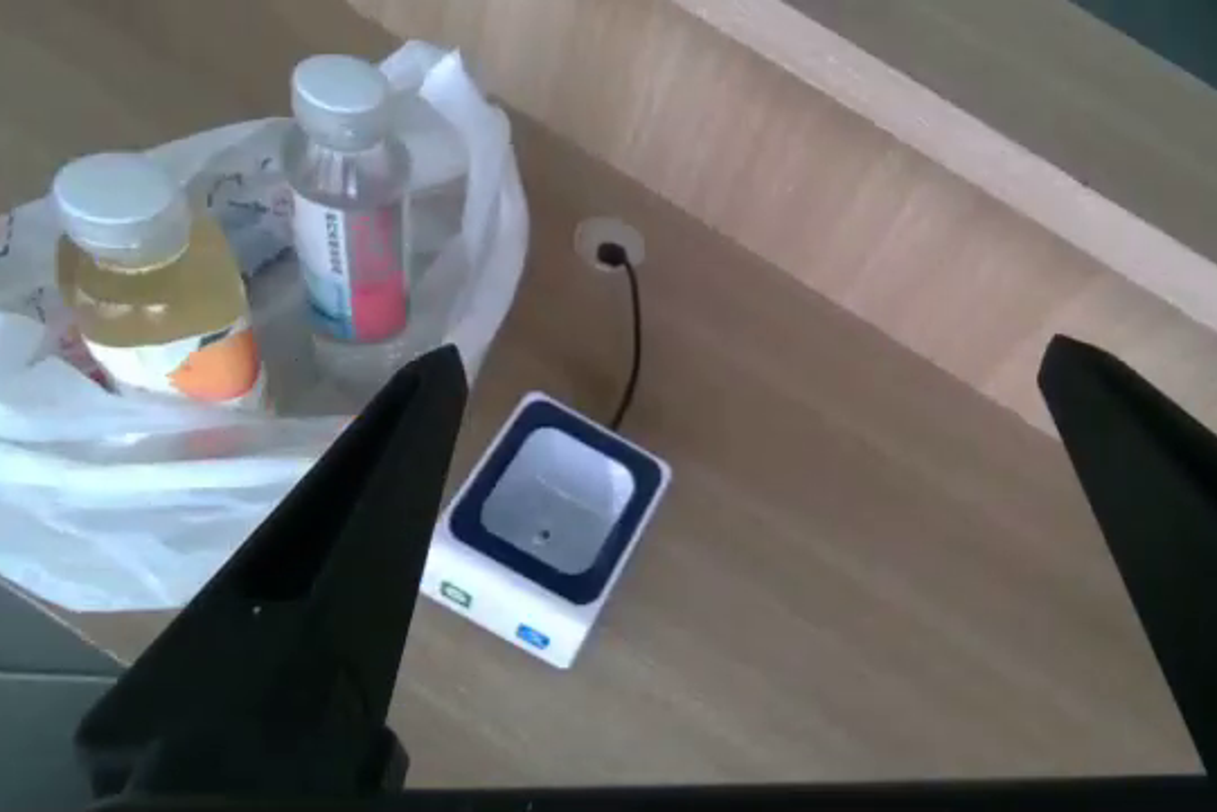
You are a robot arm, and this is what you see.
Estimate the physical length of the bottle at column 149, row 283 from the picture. 0.105 metres or so.
